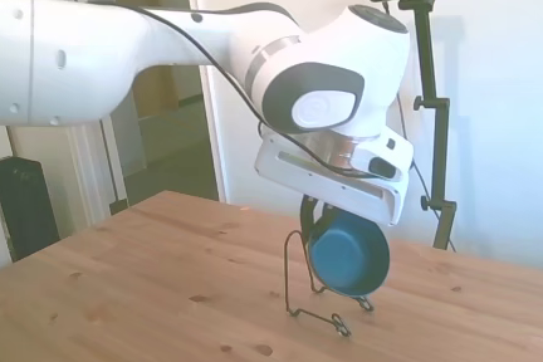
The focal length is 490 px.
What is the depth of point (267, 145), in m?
0.64
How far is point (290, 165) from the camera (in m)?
0.64
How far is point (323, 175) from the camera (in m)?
0.62
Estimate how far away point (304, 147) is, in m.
0.62
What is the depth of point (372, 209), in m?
0.61
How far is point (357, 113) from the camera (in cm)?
53.7
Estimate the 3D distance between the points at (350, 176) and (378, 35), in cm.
19.3
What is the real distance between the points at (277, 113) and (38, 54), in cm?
22.6
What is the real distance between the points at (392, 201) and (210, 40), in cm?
28.9
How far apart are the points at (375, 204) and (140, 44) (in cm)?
34.3
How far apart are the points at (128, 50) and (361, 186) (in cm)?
33.4
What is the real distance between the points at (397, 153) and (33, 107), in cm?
39.6
